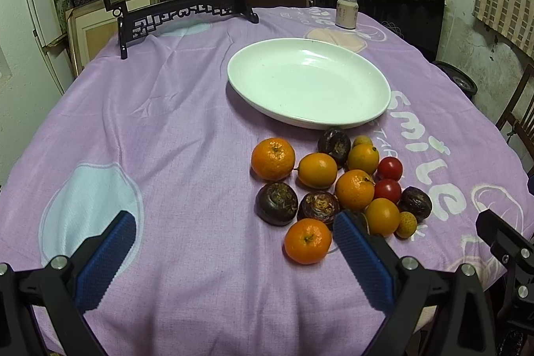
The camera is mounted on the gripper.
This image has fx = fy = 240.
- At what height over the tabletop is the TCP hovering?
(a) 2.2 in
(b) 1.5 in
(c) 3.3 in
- (c)
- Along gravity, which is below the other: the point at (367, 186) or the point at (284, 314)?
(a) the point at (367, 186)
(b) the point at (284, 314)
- (b)
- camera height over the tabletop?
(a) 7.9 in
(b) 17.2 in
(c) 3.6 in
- (a)
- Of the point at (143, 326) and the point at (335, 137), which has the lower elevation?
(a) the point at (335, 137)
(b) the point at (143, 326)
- (b)
